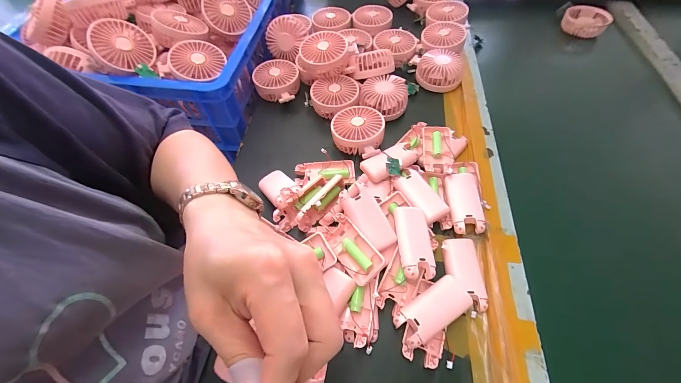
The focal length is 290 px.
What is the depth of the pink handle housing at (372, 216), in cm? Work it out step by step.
Edges: (346, 191), (394, 246)
Real size ~ 9.9 cm
Size in pixels = sqrt((394 - 346)**2 + (246 - 191)**2) = 73 px
Depth = focal length * real size / size in pixels = 290 * 9.9 / 73 = 39.3 cm
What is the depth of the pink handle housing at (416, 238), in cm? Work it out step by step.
Edges: (404, 206), (416, 279)
Real size ~ 9.6 cm
Size in pixels = sqrt((416 - 404)**2 + (279 - 206)**2) = 74 px
Depth = focal length * real size / size in pixels = 290 * 9.6 / 74 = 37.6 cm
